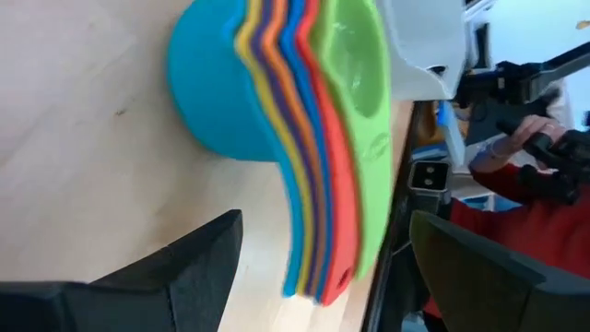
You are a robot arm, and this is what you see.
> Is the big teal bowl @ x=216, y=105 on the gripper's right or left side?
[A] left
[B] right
[A]
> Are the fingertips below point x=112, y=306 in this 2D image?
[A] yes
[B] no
[B]
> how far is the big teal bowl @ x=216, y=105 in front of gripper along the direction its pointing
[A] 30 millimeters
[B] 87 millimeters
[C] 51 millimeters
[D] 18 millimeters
[D]
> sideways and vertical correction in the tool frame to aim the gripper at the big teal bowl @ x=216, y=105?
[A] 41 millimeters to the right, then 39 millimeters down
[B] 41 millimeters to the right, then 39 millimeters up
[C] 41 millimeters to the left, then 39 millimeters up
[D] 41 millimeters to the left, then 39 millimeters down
[C]
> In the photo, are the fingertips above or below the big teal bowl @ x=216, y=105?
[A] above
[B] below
[B]
